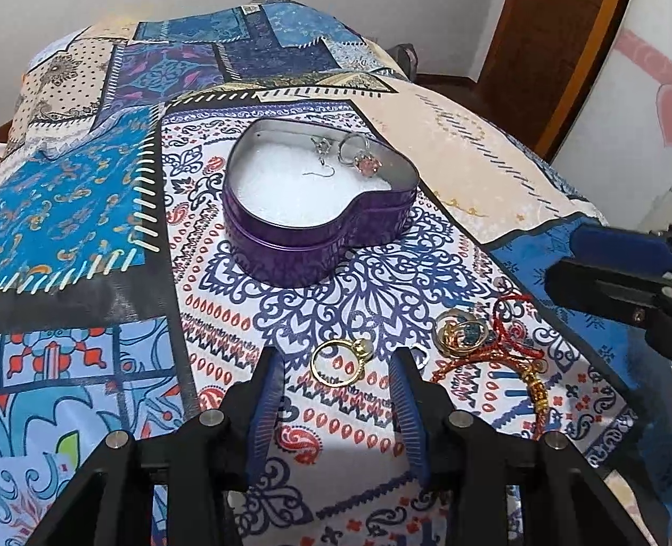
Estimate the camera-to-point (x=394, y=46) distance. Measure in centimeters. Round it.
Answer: 137
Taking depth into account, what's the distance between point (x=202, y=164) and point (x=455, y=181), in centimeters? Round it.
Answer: 18
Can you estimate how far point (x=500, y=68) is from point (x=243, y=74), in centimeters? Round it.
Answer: 192
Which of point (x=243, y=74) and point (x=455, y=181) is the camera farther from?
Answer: point (x=243, y=74)
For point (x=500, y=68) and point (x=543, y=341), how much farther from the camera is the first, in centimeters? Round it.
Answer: 144
